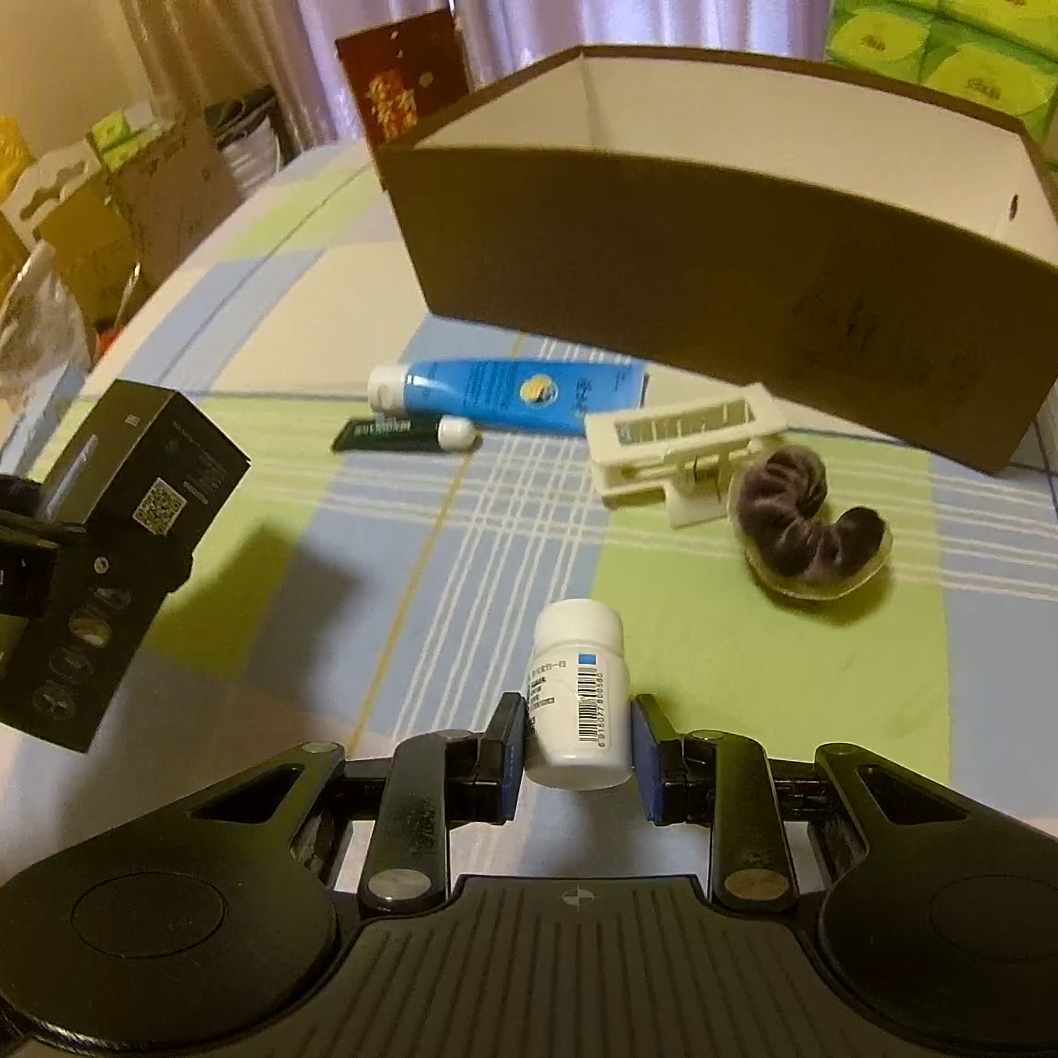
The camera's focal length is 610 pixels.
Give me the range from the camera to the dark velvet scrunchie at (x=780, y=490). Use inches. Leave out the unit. 8.4
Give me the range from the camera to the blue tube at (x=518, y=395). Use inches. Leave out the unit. 11.5
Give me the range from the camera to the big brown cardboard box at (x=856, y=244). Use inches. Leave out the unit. 7.6
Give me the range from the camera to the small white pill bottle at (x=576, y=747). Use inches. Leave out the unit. 4.8
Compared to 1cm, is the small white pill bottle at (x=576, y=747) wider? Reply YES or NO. YES
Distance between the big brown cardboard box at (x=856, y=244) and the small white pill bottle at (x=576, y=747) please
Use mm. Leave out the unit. 205
